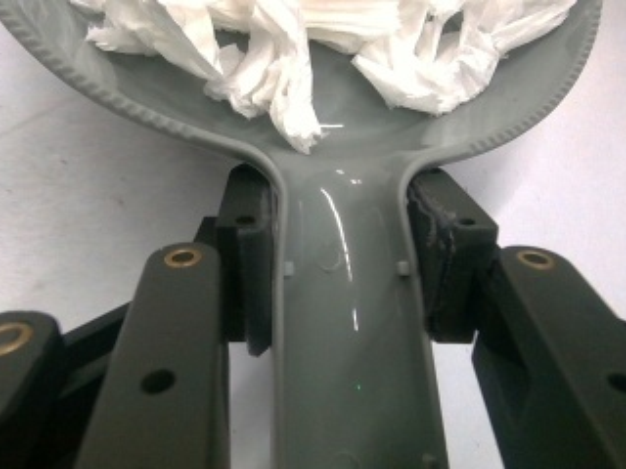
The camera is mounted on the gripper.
[request] Depth to the point at 392,243, please. Tell me briefly.
[reply] The point at 392,243 sits 8.9 cm from the camera.
[request] Measure the point at 206,176 to the point at 329,423, straight line. Use a full sentence.
[reply] The estimated distance from the point at 329,423 to the point at 206,176 is 9.8 cm.
[request] Is the point at 323,129 more distant from the camera than 22 cm?
[reply] nope
[request] does the camera sit more than 4 cm from the point at 284,176
[reply] yep
[request] How much distance separates the camera from the point at 206,176? Use a full sentence.
[reply] The image puts the point at 206,176 at a depth of 14.6 cm.
